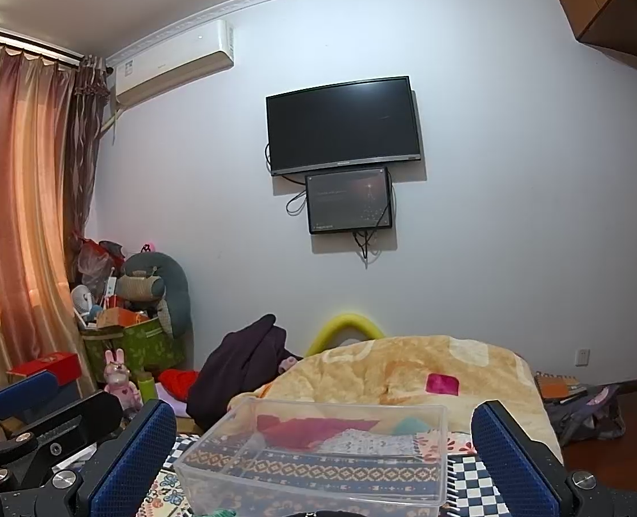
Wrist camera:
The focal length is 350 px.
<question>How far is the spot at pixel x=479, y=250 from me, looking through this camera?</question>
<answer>62.1 inches.</answer>
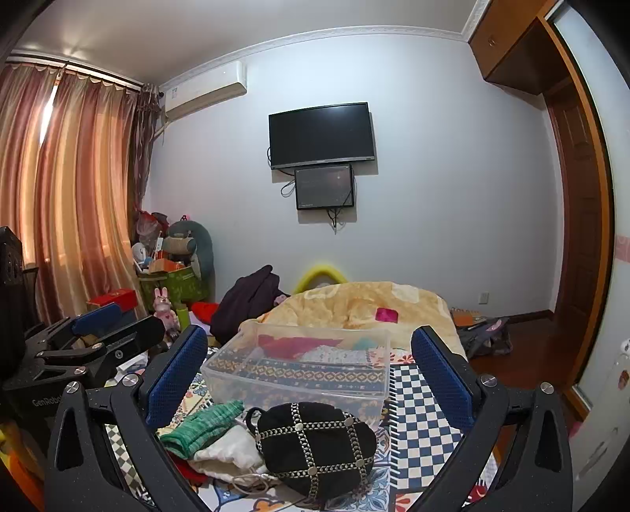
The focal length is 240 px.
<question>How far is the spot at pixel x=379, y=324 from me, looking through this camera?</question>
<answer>30.0 inches.</answer>
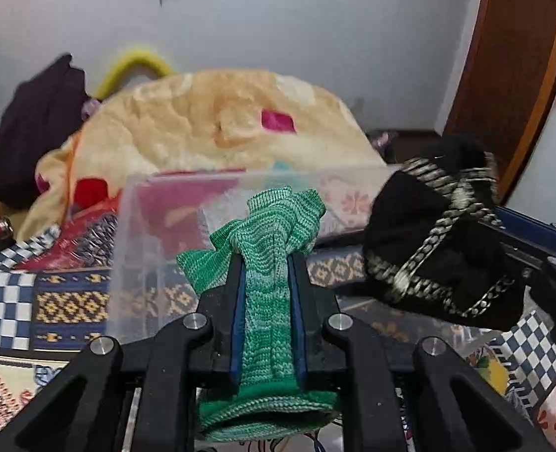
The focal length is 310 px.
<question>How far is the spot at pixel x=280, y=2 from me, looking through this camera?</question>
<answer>47.0 inches.</answer>
